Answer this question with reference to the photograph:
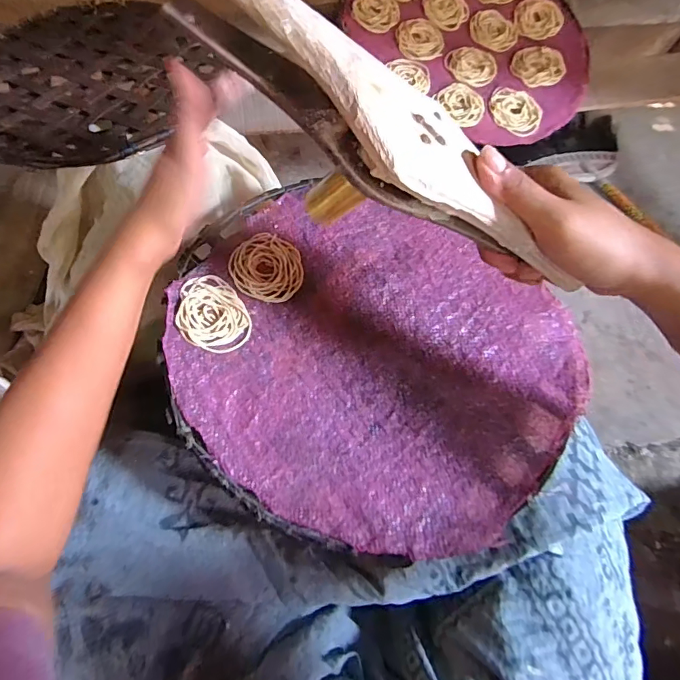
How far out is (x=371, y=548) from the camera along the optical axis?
36.7cm

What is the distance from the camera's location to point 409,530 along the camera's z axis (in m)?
0.376

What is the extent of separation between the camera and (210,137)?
50.7 centimetres

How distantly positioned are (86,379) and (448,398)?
29.1 cm

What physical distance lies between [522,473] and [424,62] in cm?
53.6

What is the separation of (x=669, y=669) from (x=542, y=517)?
482 millimetres

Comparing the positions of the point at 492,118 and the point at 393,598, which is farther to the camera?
the point at 492,118

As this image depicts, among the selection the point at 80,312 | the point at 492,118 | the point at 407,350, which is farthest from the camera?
the point at 492,118

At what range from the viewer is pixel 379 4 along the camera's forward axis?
612 millimetres

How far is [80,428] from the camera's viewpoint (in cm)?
28.6

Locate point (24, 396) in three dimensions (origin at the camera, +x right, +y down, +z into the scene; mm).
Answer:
(-187, 33, 254)

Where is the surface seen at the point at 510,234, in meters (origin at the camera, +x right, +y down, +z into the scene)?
(0.104, -0.069, 0.299)

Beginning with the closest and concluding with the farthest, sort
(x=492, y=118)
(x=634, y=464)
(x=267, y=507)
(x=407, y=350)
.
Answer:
(x=267, y=507), (x=407, y=350), (x=492, y=118), (x=634, y=464)

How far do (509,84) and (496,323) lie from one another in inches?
15.21

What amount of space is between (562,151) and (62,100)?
1.047 m

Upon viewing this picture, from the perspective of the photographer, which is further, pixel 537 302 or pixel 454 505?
pixel 537 302

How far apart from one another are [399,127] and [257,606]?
0.417 metres

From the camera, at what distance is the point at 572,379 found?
1.442ft

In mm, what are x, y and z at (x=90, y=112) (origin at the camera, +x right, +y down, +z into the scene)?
(-285, -260, 455)

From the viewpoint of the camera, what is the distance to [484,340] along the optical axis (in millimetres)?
450

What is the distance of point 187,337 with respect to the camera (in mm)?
395

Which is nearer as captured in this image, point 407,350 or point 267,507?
point 267,507

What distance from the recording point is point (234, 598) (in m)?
0.426
